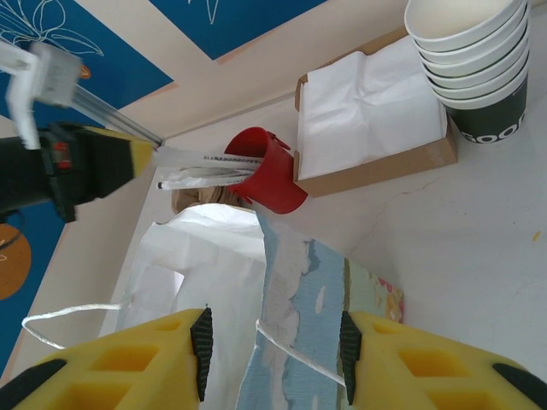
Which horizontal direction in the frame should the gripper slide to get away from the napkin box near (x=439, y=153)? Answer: Left
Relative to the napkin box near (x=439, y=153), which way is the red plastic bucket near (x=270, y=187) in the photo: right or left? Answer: Left
